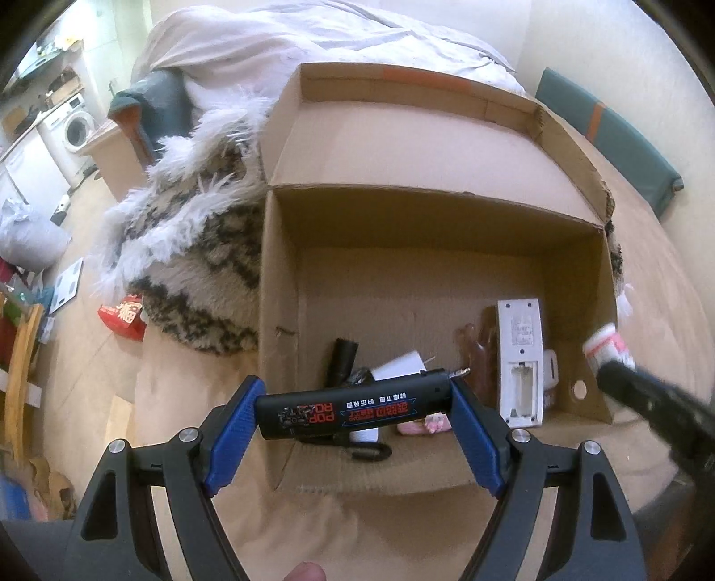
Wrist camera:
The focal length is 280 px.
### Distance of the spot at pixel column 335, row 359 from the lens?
0.223 metres

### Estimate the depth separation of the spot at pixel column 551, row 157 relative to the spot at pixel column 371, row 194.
0.057 metres

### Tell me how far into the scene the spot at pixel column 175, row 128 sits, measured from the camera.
0.314 metres

